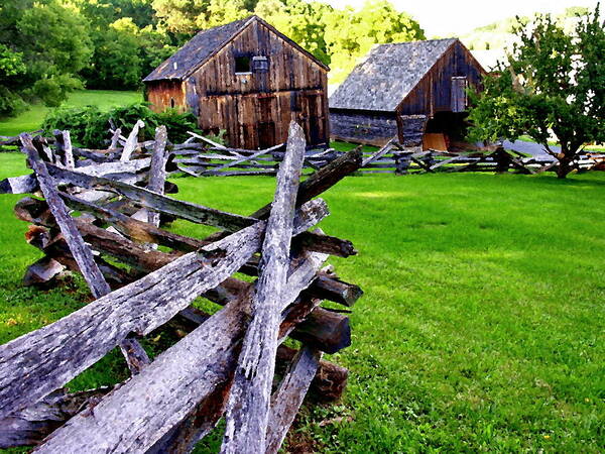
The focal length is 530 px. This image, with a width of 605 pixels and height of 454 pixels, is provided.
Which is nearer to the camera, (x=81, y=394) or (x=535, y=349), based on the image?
(x=81, y=394)

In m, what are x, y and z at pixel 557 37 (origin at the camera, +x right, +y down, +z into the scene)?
(9.06, -6.73, 19.02)

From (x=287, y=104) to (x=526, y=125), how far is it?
12.5 m

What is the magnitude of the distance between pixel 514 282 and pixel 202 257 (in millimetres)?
6134

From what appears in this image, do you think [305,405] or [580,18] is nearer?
[305,405]

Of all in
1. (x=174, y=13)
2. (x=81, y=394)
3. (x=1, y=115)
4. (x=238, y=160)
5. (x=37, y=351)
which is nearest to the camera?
(x=37, y=351)

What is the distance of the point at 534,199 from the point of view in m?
15.0

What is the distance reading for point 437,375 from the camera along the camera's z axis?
524 centimetres

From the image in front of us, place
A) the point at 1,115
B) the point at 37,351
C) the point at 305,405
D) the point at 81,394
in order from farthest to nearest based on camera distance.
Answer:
the point at 1,115 → the point at 305,405 → the point at 81,394 → the point at 37,351

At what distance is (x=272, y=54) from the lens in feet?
87.1

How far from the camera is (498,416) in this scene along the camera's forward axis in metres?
4.61

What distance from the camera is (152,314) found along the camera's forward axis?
2.80 meters

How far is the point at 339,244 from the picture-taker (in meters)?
4.08

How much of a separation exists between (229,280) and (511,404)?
2.75 metres

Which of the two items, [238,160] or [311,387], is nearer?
[311,387]

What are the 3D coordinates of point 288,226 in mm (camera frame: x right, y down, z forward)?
(-99, -4, 3895)

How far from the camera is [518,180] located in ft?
64.1

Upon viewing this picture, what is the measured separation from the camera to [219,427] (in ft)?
14.3

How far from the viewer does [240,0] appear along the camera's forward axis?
73000mm

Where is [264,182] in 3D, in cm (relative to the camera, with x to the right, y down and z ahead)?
(-122, -144, 1719)

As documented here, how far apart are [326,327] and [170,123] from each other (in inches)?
811

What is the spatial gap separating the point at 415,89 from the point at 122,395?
98.1ft

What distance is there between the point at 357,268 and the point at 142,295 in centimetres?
589
